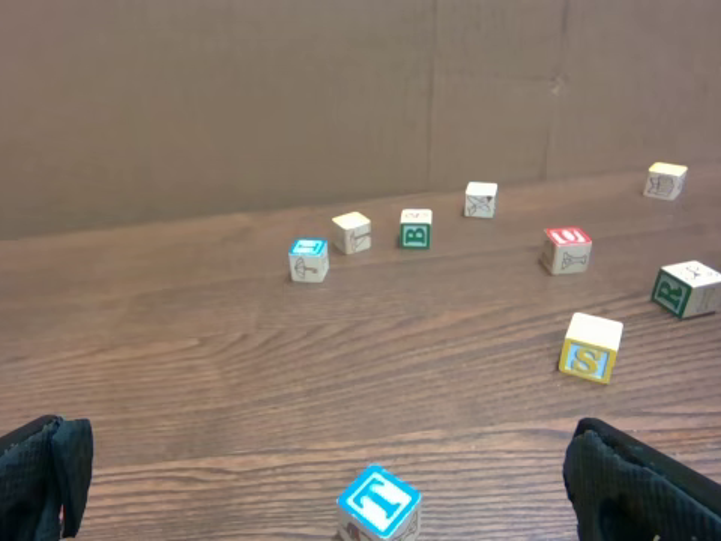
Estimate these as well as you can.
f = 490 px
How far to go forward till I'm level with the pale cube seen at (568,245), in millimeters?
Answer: Approx. 315 mm.
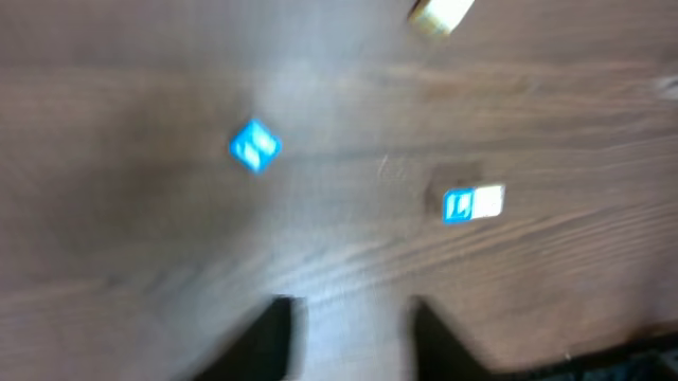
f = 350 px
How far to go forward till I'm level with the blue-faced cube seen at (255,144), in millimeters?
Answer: Approx. 175 mm.
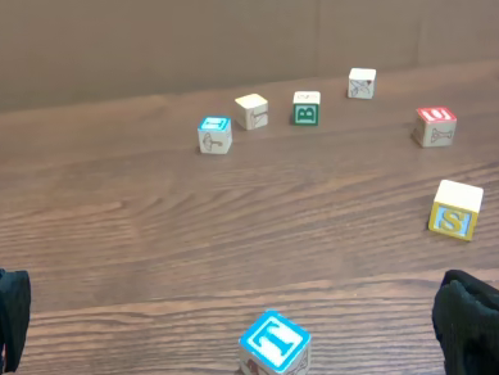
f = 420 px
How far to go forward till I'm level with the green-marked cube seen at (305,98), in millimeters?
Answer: Approx. 397 mm.
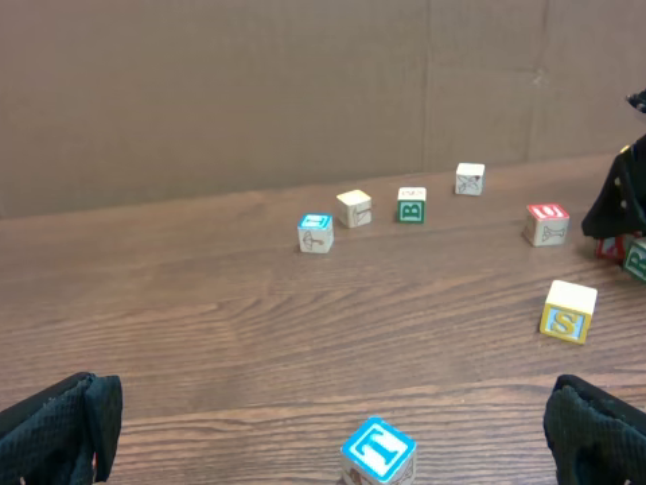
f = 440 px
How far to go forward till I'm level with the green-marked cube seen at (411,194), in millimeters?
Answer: Approx. 397 mm.
